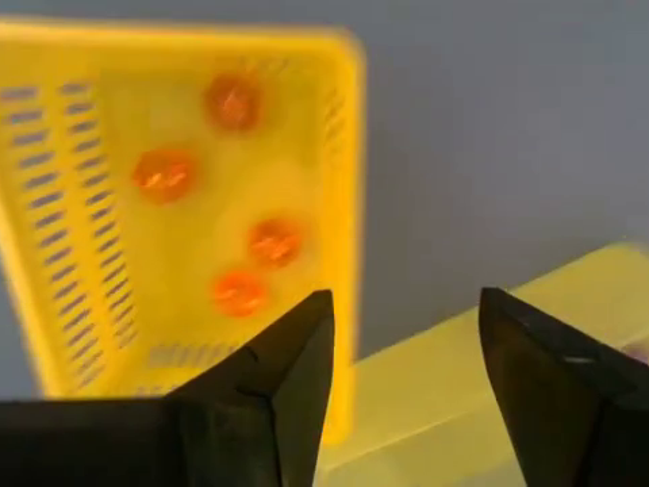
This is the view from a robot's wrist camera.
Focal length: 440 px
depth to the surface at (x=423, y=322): 21.8cm.
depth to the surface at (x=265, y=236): 20.1cm.
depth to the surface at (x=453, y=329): 20.7cm.
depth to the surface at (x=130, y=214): 20.1cm.
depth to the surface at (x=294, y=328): 8.4cm.
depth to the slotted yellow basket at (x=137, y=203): 19.9cm.
